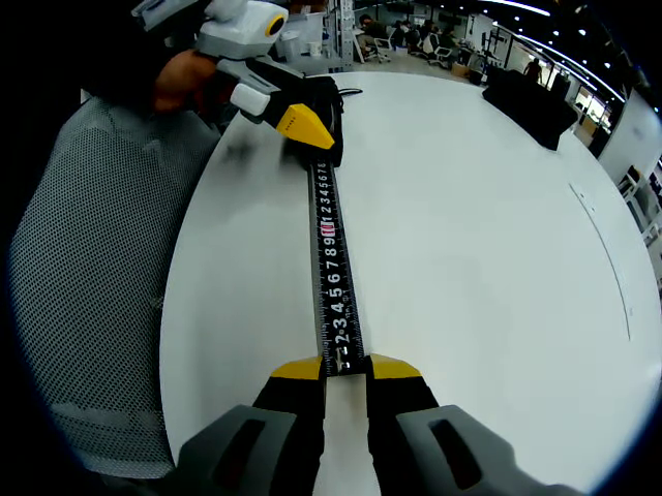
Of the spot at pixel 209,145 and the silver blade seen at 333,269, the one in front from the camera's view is the silver blade seen at 333,269.
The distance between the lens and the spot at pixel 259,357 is 128mm.
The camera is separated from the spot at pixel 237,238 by 176mm.
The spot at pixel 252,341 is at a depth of 133mm.
